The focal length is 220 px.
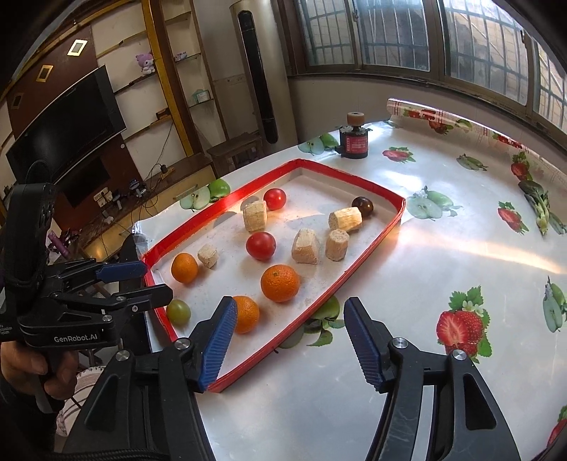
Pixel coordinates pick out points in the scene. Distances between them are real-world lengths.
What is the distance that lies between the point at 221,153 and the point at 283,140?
0.748m

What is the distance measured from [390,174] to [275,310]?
0.990 feet

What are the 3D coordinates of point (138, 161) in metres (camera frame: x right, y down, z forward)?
(-1.398, -0.763, 1.562)

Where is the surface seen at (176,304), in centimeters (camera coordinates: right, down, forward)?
(-11.7, 6.2, 19.8)

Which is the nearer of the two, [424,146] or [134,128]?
[424,146]

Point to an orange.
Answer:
[248, 314]

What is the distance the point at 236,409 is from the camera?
0.465 ft

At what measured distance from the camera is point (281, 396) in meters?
0.147

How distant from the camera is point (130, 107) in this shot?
1234 millimetres

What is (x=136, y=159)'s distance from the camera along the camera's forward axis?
1.535 meters

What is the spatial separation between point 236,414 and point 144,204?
5.760 ft

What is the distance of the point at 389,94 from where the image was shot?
3.611 feet

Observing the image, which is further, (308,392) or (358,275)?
(358,275)

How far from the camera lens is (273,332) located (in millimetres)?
188

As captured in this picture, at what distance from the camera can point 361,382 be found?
0.474 ft

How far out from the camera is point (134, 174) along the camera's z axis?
5.169 feet

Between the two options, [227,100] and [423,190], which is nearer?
[423,190]

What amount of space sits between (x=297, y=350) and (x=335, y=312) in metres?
0.051
